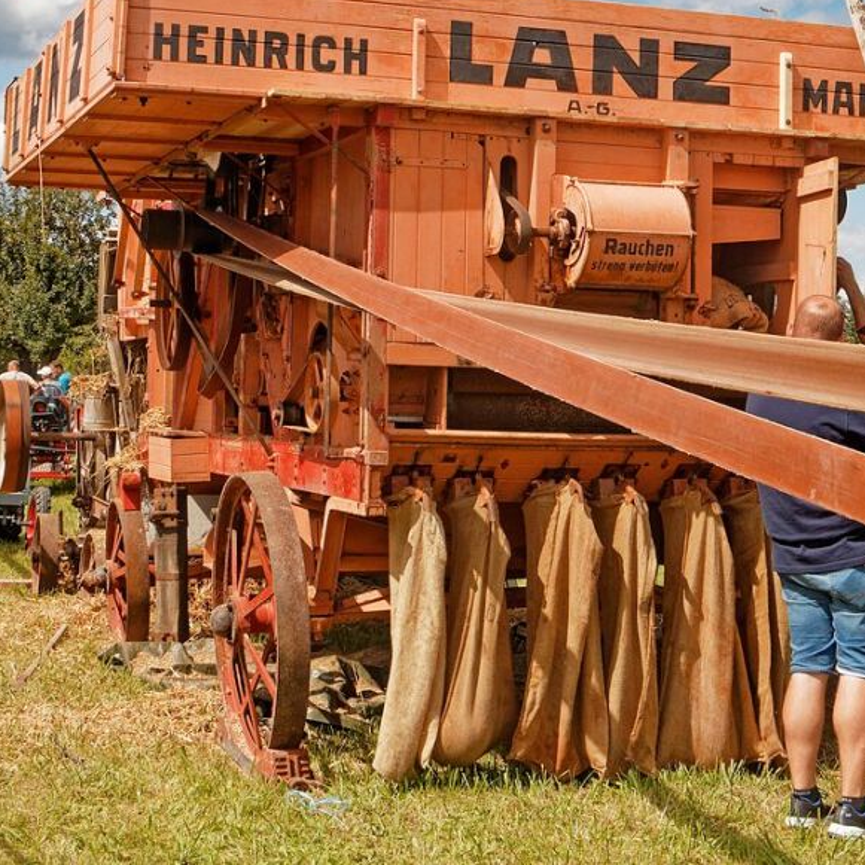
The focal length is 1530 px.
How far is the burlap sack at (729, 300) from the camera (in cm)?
711.3
